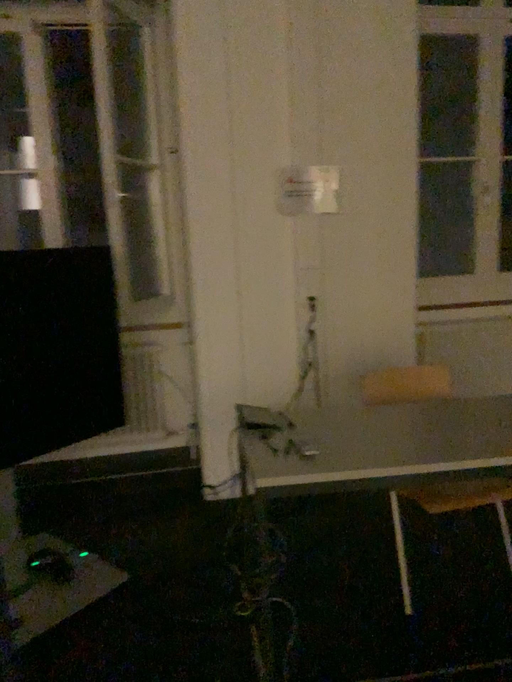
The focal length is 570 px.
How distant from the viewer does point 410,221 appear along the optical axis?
304 cm

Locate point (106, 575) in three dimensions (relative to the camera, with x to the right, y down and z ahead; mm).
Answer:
(-615, 1004, 2373)

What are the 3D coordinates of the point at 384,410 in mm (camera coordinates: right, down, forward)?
(502, 299, 2225)

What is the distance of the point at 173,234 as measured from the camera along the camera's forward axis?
336cm

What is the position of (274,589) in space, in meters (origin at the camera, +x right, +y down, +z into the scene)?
(0.08, 1.03, 2.31)

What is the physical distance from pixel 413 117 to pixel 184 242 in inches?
56.2

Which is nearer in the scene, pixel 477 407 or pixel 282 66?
pixel 477 407

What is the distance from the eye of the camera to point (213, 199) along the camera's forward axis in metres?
2.83

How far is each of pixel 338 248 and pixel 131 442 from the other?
1.69 m

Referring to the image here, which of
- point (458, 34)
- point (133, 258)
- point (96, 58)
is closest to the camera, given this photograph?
point (96, 58)

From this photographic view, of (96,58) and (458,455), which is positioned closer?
(458,455)

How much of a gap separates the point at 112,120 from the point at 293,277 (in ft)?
3.97

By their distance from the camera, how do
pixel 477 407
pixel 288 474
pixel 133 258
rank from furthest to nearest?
pixel 133 258 > pixel 477 407 > pixel 288 474

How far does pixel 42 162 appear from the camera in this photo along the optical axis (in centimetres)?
316

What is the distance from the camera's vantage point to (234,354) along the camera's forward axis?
9.87ft

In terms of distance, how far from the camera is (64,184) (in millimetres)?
3186

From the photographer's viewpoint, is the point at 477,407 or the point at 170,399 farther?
the point at 170,399

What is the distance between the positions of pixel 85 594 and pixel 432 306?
2603mm

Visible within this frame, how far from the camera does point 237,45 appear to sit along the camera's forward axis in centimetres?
277

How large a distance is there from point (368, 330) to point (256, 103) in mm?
1305

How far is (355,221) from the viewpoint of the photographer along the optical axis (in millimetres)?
2998

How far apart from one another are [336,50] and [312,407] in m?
1.76

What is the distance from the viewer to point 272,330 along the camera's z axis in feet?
9.98
